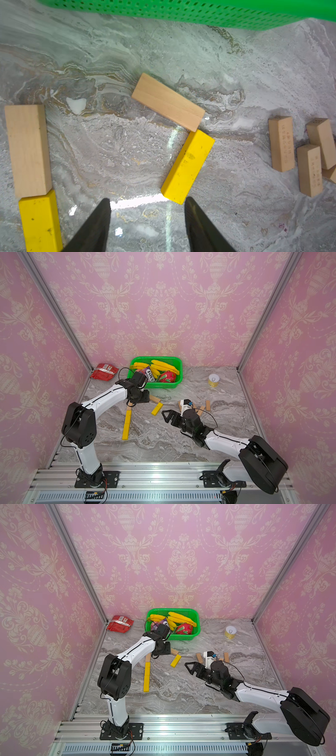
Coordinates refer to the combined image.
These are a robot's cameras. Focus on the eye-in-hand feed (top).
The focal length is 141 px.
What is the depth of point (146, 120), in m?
0.177
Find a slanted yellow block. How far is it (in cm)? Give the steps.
Position in the image: (188, 167)
Edges: (169, 200), (204, 133)
Size in the image = sqrt((204 - 169)^2 + (200 - 133)^2) = 76 px
Real size: about 9.0 cm
Distance = focal length * real size / size in the image = 141 * 9.0 / 76 = 16.7 cm
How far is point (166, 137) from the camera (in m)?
0.185
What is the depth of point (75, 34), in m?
0.153
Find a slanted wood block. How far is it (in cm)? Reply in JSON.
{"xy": [168, 102], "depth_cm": 16.6}
